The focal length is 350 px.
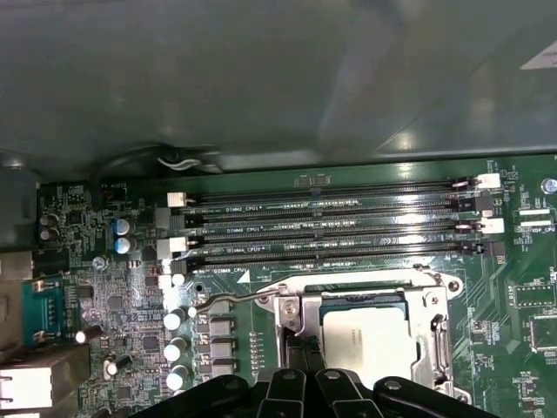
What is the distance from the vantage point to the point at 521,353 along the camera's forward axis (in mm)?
169

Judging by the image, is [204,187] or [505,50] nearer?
[505,50]

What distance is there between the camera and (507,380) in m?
0.168

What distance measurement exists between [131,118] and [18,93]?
2.8 cm

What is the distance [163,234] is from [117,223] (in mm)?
22

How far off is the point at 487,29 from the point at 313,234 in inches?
4.74

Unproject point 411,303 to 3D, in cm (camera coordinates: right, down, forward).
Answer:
(6.4, 4.3, 16.3)

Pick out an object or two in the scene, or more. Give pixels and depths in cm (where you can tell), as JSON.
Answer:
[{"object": "cpu cover", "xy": [297, 317], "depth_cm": 16.7}, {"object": "wire locking lever", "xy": [236, 297]}]

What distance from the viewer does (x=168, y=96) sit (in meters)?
0.090

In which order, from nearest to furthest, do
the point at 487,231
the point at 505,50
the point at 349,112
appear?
the point at 505,50, the point at 349,112, the point at 487,231

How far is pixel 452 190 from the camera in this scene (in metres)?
0.168

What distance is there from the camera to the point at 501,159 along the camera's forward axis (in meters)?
0.173

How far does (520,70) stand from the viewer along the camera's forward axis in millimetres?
77

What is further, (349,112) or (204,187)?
(204,187)

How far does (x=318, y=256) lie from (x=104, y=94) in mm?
118

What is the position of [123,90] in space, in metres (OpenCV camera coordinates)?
(-0.038, -0.030, 0.084)

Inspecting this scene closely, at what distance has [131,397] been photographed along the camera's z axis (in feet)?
0.563

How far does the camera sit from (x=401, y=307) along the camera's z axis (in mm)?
164
